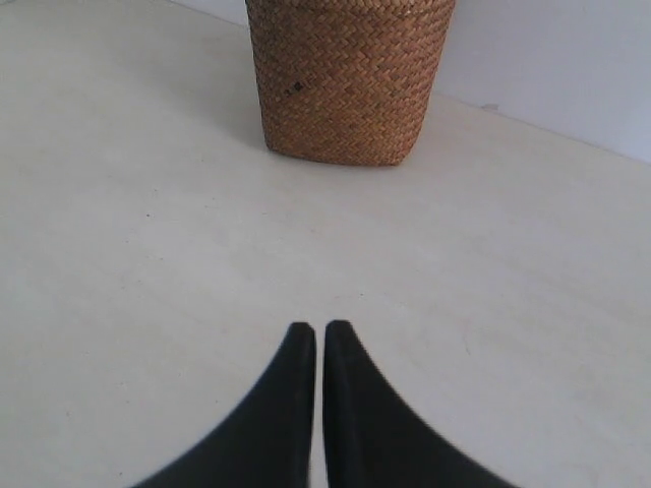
Question: Which has more distance from the camera: point (392, 406) or point (510, 24)?
A) point (510, 24)
B) point (392, 406)
Answer: A)

Question: Which has more distance from the camera: point (224, 250) or point (314, 417)?
A) point (314, 417)
B) point (224, 250)
Answer: B)

Question: Which has more distance from the camera: point (495, 61) or point (216, 251)?
A) point (495, 61)
B) point (216, 251)
Answer: A)

Question: camera to point (120, 180) distance pls
A) 95.6 cm
B) 55.8 cm
C) 163.7 cm
D) 280.3 cm
Answer: B)

Question: How far apart are point (120, 180) and point (392, 406) in real space, point to point?
A) 28.4 cm
B) 53.8 cm
Answer: B)

